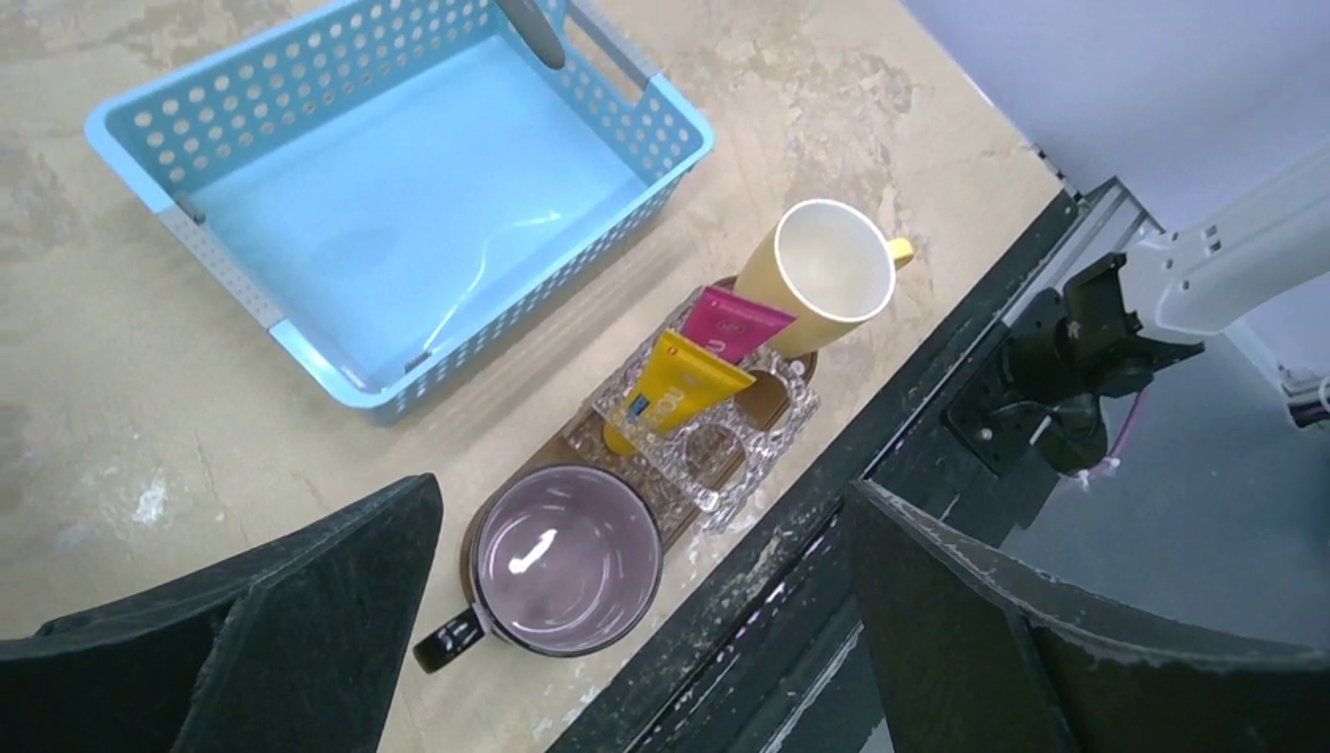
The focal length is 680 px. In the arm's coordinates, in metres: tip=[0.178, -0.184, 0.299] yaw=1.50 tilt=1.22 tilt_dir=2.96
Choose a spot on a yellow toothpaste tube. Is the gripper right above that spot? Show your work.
Yellow toothpaste tube: pixel (690, 380)
Where the gripper would land: (521, 578)
Offset right in the image ≈ 0.059 m
Offset up in the image ≈ 0.081 m
Image right, in the arm's axes = (cos(yaw), sin(yaw)) = (cos(1.50), sin(1.50)) = (0.071, 0.997)
Image up, in the arm's axes = (-sin(yaw), cos(yaw)) = (-0.997, 0.071)
Move = offset right × image right + offset up × image up = 0.059 × (0.071, 0.997) + 0.081 × (-0.997, 0.071) = (-0.077, 0.065) m
Goal = tip + move = (0.178, -0.184) + (-0.077, 0.065) = (0.101, -0.119) m
Length of the move = √((-0.077)² + 0.065²) = 0.101 m
Lined up (within 0.02 m)? 0.101 ≥ 0.02, so no
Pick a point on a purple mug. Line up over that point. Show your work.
Purple mug: pixel (560, 548)
Where the gripper would land: (521, 578)
Offset right in the image ≈ 0.022 m
Offset up in the image ≈ 0.018 m
Image right, in the arm's axes = (cos(yaw), sin(yaw)) = (cos(1.50), sin(1.50)) = (0.071, 0.997)
Image up, in the arm's axes = (-sin(yaw), cos(yaw)) = (-0.997, 0.071)
Move = offset right × image right + offset up × image up = 0.022 × (0.071, 0.997) + 0.018 × (-0.997, 0.071) = (-0.016, 0.023) m
Goal = tip + move = (0.178, -0.184) + (-0.016, 0.023) = (0.162, -0.161) m
Length of the move = √((-0.016)² + 0.023²) = 0.028 m
Lined up to begin with (within 0.02 m)? 0.028 ≥ 0.02, so no
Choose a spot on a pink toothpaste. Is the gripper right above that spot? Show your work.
Pink toothpaste: pixel (731, 322)
Where the gripper would land: (521, 578)
Offset right in the image ≈ 0.078 m
Offset up in the image ≈ 0.112 m
Image right, in the arm's axes = (cos(yaw), sin(yaw)) = (cos(1.50), sin(1.50)) = (0.071, 0.997)
Image up, in the arm's axes = (-sin(yaw), cos(yaw)) = (-0.997, 0.071)
Move = offset right × image right + offset up × image up = 0.078 × (0.071, 0.997) + 0.112 × (-0.997, 0.071) = (-0.106, 0.086) m
Goal = tip + move = (0.178, -0.184) + (-0.106, 0.086) = (0.072, -0.098) m
Length of the move = √((-0.106)² + 0.086²) = 0.136 m
Lined up (within 0.02 m)? 0.136 ≥ 0.02, so no
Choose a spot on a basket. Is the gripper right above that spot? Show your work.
Basket: pixel (394, 176)
Where the gripper would land: (521, 578)
Offset right in the image ≈ -0.106 m
Offset up in the image ≈ 0.266 m
Image right, in the arm's axes = (cos(yaw), sin(yaw)) = (cos(1.50), sin(1.50)) = (0.071, 0.997)
Image up, in the arm's axes = (-sin(yaw), cos(yaw)) = (-0.997, 0.071)
Move = offset right × image right + offset up × image up = -0.106 × (0.071, 0.997) + 0.266 × (-0.997, 0.071) = (-0.273, -0.087) m
Goal = tip + move = (0.178, -0.184) + (-0.273, -0.087) = (-0.095, -0.271) m
Length of the move = √((-0.273)² + (-0.087)²) = 0.287 m
Lined up (within 0.02 m)? 0.287 ≥ 0.02, so no
